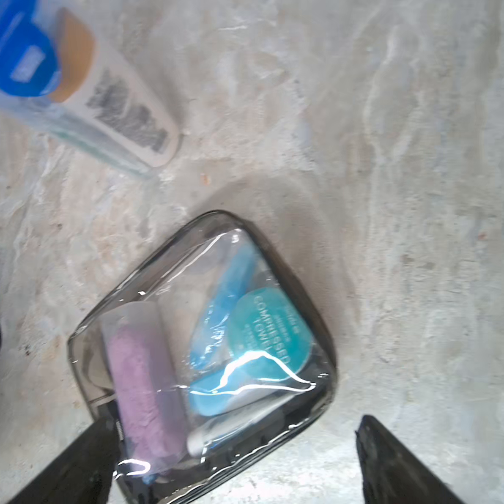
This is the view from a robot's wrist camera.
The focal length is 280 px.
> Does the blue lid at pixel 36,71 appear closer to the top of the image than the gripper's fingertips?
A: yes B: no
A
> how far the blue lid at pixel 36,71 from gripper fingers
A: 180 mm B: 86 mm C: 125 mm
A
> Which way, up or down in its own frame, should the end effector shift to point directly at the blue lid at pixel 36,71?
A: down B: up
B
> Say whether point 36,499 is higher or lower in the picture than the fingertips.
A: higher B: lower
B
